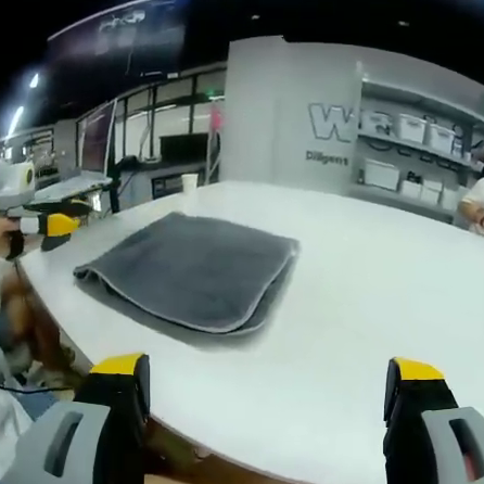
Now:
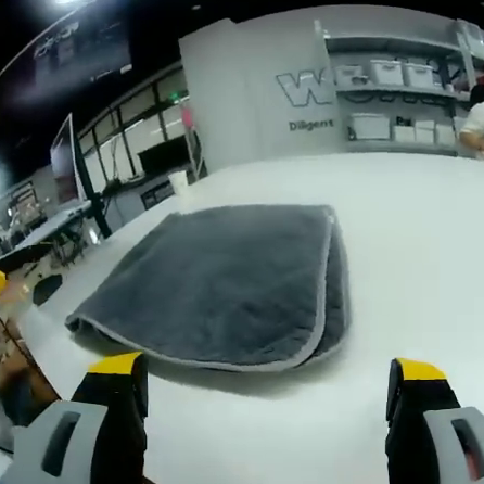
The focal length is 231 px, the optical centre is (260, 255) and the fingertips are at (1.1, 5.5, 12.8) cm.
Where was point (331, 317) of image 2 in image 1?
[255, 314]
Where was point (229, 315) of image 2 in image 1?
[195, 296]
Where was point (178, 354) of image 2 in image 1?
[153, 309]
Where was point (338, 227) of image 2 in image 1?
[295, 259]
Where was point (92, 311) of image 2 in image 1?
[99, 267]
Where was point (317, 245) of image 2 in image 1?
[271, 268]
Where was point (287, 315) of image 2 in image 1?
[231, 306]
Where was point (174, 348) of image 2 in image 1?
[152, 305]
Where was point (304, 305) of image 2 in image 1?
[244, 303]
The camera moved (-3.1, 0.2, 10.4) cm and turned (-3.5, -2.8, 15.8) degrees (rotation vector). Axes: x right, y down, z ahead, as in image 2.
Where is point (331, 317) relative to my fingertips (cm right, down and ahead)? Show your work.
In image 1: (255, 314)
Lens distortion: small
Without the rotation = (255, 314) rotated by (3.5, 2.8, -15.8) degrees = (280, 297)
Shift in x = 280 - 331 = -51 px
Pixels from centre = 280 - 260 = 20 px
Depth = (focal length · move right - pixels from centre · move ahead) / shift = (231 · (-3.1) - 20 · 10.4) / (-51) = (-716.1 - 208) / (-51) = -924.1 / (-51) = 18.1 cm
Right of the camera ≈ 5.9 cm
Down from the camera ≈ 5.1 cm
From the fingertips = (right, down, depth) - fingertips = (5.9, 5.1, 18.1) - (1.1, 5.5, 12.8) = (4.8, -0.4, 5.3) cm
Between the fingers? no
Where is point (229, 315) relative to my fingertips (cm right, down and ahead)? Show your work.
In image 1: (195, 296)
Lens distortion: too large to triangulate
Depth ≈ 20.2 cm
Right of the camera ≈ -2.8 cm
Down from the camera ≈ 5.4 cm
From the fingertips = (right, down, depth) - fingertips = (-2.8, 5.4, 20.2) - (1.1, 5.5, 12.8) = (-3.9, -0.1, 7.4) cm
Between the fingers? no
